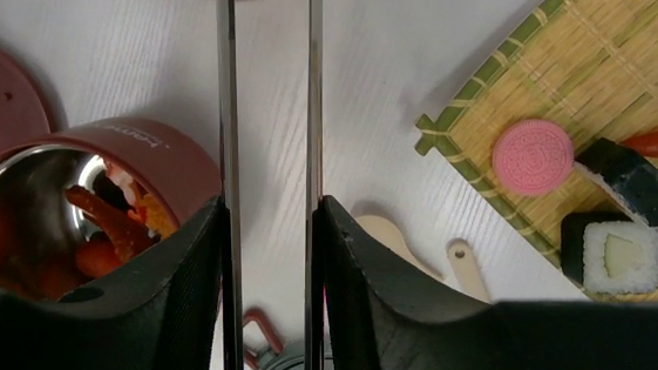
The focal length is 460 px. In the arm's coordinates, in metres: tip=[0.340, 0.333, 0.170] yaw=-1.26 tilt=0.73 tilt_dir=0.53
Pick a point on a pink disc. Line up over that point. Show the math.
Pink disc: at (534, 154)
Going straight down, the gripper lands at: (318, 133)
Gap right in the image ≈ 0.125 m
Gap up in the image ≈ -0.007 m
Image right, in the arm's axes = (cos(yaw), sin(yaw)) = (cos(-1.26), sin(-1.26)) = (0.306, -0.952)
Image up, in the arm's axes = (-sin(yaw), cos(yaw)) = (0.952, 0.306)
Move = gap right * image right + gap up * image up = 0.125 * (0.306, -0.952) + (-0.007) * (0.952, 0.306) = (0.032, -0.121) m
Goal = tip + move = (0.340, 0.333) + (0.032, -0.121) = (0.372, 0.212) m
Length of the move = sqrt(0.032^2 + (-0.121)^2) = 0.125 m
Lined up before moving (within 0.02 m)? 0.125 >= 0.02, so no
